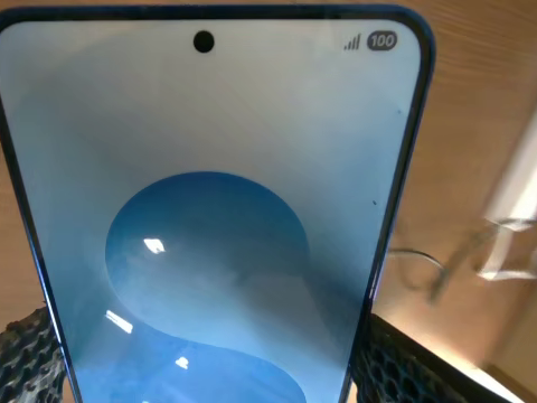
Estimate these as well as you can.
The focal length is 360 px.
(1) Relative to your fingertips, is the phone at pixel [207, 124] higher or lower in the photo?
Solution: higher
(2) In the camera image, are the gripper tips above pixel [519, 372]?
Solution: yes
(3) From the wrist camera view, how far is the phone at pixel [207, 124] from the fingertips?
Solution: 2.2 in
